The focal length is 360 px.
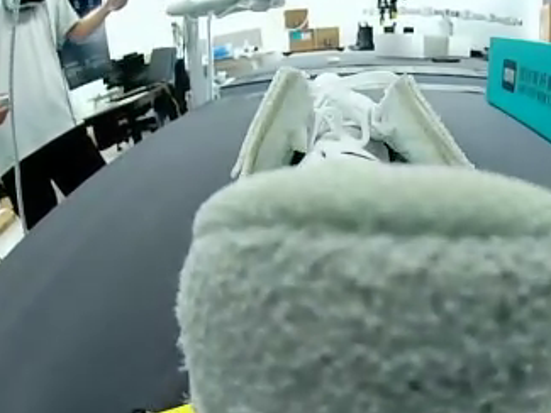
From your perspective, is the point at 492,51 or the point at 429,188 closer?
the point at 429,188

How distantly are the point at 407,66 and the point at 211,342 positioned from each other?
141.5 cm

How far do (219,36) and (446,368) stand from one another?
15.342 ft

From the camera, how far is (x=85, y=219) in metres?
0.36

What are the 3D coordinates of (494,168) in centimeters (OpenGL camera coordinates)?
(21.1, 4.5, -30.4)

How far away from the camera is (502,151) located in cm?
34.4

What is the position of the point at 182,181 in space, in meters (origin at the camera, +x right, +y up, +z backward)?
(-0.104, 0.029, -0.386)

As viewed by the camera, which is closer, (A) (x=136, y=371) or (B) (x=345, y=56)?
(A) (x=136, y=371)

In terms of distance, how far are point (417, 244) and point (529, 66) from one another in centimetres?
54.7

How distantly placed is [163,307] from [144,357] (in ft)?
0.13

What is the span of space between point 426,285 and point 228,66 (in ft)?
14.65

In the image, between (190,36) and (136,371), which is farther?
(190,36)

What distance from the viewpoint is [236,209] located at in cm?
5.1

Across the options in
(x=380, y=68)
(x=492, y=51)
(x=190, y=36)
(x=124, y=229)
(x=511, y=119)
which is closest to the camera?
(x=124, y=229)

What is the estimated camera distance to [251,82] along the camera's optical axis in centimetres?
123.3

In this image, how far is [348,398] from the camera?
4.2 centimetres

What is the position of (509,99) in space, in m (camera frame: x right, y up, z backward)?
(0.373, 0.200, -0.487)

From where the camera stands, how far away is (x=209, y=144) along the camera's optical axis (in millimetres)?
505

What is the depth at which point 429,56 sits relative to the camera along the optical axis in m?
1.70

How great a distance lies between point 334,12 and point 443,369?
14.085ft

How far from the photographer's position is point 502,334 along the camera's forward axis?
0.04m

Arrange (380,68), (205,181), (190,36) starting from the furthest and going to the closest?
1. (190,36)
2. (380,68)
3. (205,181)

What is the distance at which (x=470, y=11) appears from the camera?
308.6 cm
